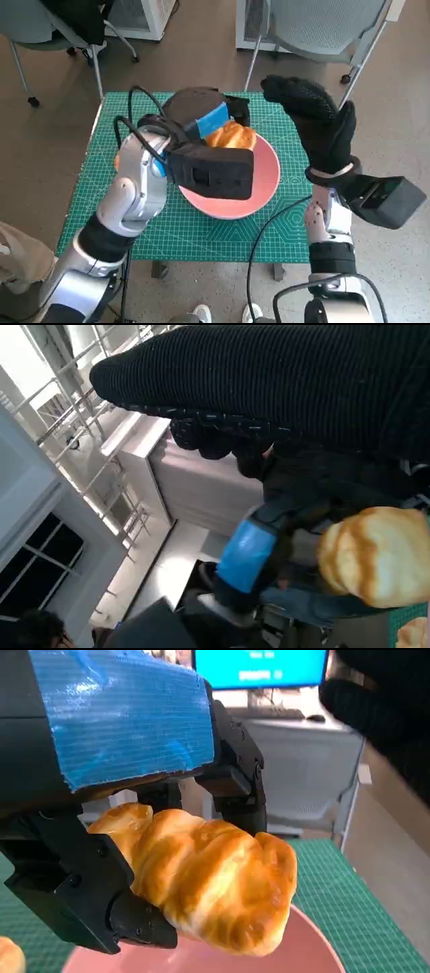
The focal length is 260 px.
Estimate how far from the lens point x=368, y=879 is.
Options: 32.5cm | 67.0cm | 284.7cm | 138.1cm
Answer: 138.1cm
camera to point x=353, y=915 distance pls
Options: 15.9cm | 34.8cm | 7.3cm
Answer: 34.8cm
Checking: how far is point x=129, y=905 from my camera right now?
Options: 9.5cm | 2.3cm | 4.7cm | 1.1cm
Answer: 9.5cm
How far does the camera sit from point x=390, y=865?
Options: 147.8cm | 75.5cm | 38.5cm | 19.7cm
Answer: 147.8cm
